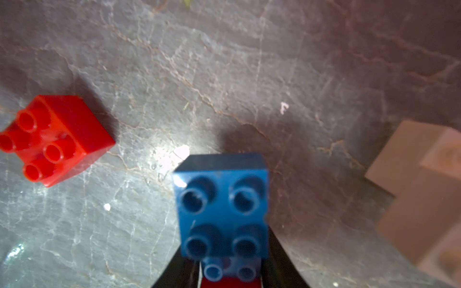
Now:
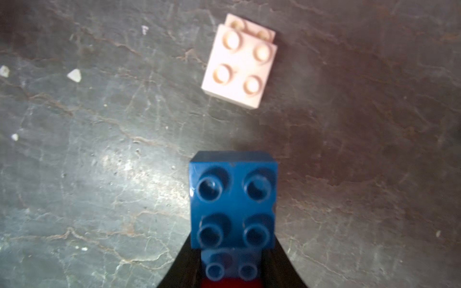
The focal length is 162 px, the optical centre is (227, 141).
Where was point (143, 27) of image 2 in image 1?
[282, 105]
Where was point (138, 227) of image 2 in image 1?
out of view
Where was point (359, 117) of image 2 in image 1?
out of view
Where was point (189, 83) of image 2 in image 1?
[325, 181]
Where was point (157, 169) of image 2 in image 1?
hidden
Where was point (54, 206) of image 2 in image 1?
[139, 278]
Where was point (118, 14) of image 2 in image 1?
[252, 83]
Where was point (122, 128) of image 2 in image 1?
hidden
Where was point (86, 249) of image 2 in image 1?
out of view
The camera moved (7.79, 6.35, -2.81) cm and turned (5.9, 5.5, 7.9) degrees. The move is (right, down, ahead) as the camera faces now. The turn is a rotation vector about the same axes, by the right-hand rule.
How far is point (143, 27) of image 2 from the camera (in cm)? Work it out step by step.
Match in image 1: (282, 105)
Lens distortion: small, but non-square pixels can throw off triangulation
Depth by eye ≈ 11.5 cm
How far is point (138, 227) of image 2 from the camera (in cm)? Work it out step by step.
Match in image 1: out of view, so can't triangulate
Depth by eye ≈ 13.3 cm
